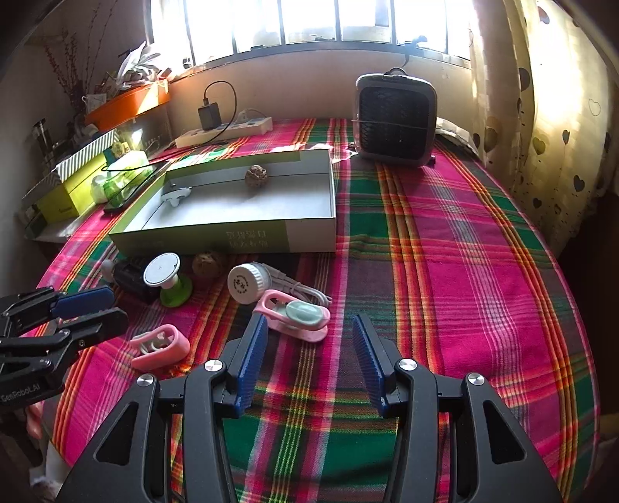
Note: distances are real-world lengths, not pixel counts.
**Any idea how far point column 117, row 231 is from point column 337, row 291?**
244mm

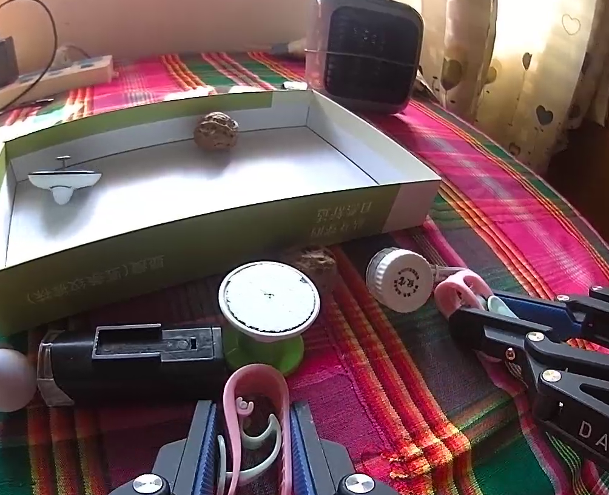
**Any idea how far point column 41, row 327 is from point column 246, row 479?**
109mm

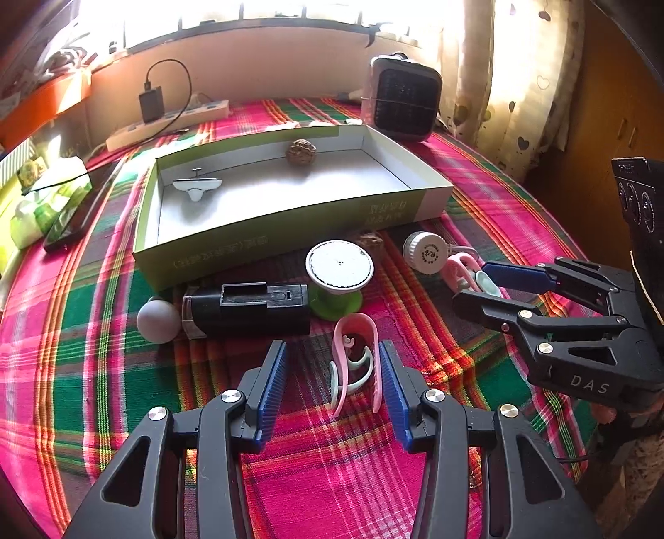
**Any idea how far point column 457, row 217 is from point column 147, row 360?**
277mm

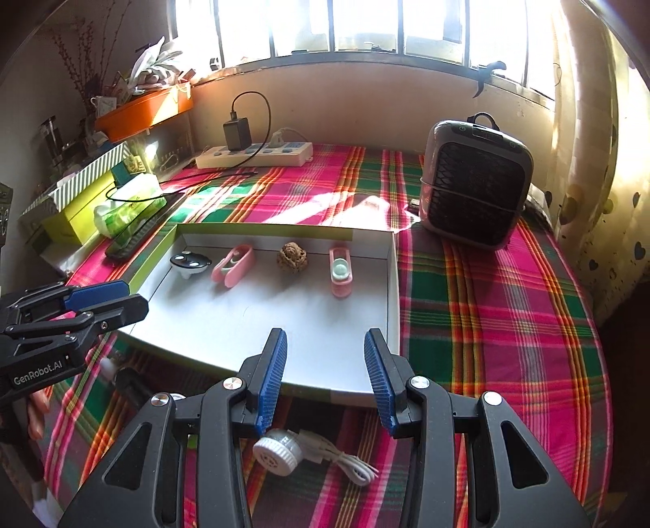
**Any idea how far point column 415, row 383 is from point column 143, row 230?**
403mm

